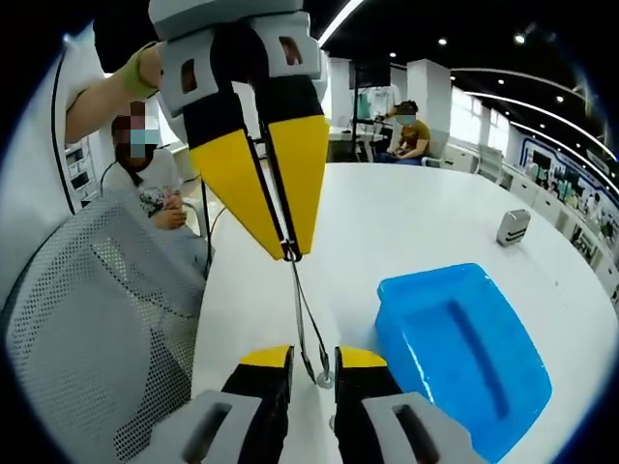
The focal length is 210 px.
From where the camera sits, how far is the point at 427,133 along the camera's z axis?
151.7cm

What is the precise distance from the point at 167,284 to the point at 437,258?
1.102 ft

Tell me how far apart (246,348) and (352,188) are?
0.40m

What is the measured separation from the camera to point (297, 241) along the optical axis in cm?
6.7

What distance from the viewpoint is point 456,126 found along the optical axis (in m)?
3.14

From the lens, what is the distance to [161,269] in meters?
0.17

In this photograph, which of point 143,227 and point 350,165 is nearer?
point 143,227

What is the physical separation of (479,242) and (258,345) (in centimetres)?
37.8

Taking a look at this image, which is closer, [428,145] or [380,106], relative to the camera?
[428,145]

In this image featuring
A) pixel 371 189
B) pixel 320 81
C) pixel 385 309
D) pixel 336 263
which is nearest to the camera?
pixel 320 81

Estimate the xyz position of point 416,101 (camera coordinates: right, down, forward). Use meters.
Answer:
(1.861, -2.611, 2.589)

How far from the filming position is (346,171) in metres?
0.57

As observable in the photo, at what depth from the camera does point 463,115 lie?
9.730ft

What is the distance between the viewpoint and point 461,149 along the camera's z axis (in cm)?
211.5

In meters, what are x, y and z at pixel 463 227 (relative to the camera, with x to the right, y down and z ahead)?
(0.295, -0.038, 0.316)

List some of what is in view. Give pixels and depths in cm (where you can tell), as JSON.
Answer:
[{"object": "blue container", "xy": [455, 338], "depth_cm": 14.6}, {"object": "small washer", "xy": [326, 380], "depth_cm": 13.0}, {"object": "tweezers", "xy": [301, 309]}]

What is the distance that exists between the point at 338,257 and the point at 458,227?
0.26 metres

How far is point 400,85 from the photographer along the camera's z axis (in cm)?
293.5
